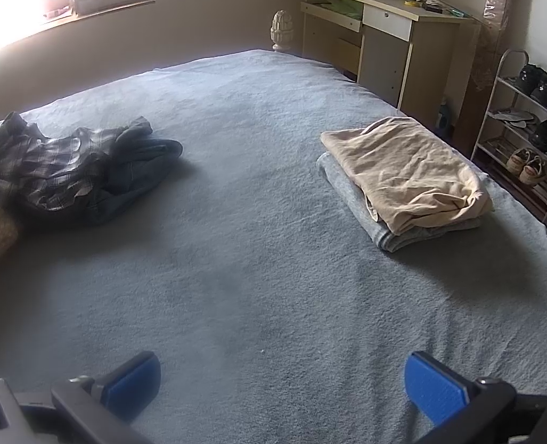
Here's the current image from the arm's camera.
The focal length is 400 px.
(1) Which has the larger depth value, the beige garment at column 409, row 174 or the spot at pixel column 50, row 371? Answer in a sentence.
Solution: Of the beige garment at column 409, row 174 and the spot at pixel column 50, row 371, the one with the larger depth is the beige garment at column 409, row 174.
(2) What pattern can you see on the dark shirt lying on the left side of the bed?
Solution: Plaid
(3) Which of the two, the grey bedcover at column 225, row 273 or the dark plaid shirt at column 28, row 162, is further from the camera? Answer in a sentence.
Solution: Checking the grey bedcover at column 225, row 273 against the dark plaid shirt at column 28, row 162, the farther from the camera turns out to be the dark plaid shirt.
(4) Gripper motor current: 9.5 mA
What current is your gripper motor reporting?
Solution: 9.5 mA
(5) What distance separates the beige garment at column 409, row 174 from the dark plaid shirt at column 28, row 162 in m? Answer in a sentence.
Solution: The distance from the beige garment at column 409, row 174 to the dark plaid shirt at column 28, row 162 is 0.666 m.
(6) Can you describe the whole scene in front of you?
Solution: I'm looking across a bed with a blue-grey cover, with a rumpled pile of dark clothes on the left and a neat folded stack topped with beige fabric on the right. Behind the bed there is a pale desk with a white drawer, and a rack holding shoes stands at the right. The blue pads of my gripper show at the bottom of the view.
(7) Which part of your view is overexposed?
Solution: The top left corner
